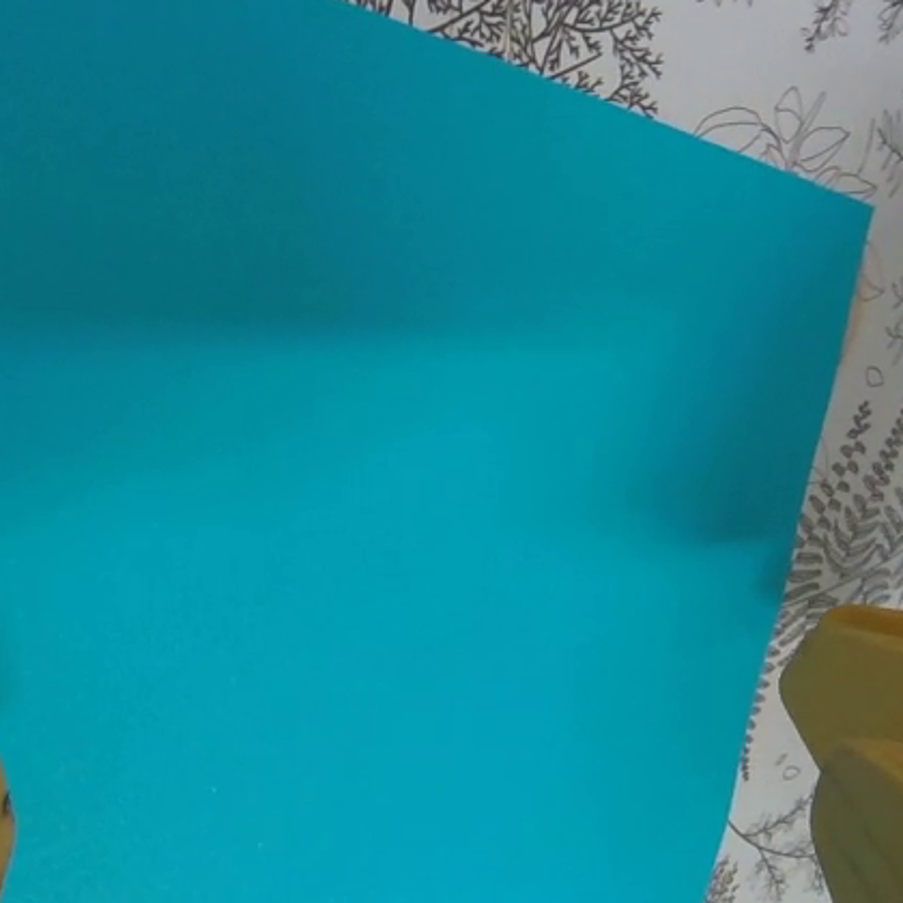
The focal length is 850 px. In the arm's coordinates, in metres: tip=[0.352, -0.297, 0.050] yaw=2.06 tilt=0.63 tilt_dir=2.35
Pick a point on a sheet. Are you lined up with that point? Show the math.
Sheet: at (297, 514)
Going straight down, the gripper lands at: (245, 640)
Gap right in the image ≈ 0.009 m
Gap up in the image ≈ 0.019 m
Image right, in the arm's axes = (cos(yaw), sin(yaw)) = (cos(2.06), sin(2.06)) = (-0.470, 0.883)
Image up, in the arm's axes = (-sin(yaw), cos(yaw)) = (-0.883, -0.470)
Move = gap right × image right + gap up × image up = 0.009 × (-0.470, 0.883) + 0.019 × (-0.883, -0.470) = (-0.021, -0.001) m
Goal = tip + move = (0.352, -0.297) + (-0.021, -0.001) = (0.331, -0.298) m
Distance to move = √((-0.021)² + (-0.001)²) = 0.021 m
Lined up (within 0.02 m)? 0.021 ≥ 0.02, so no
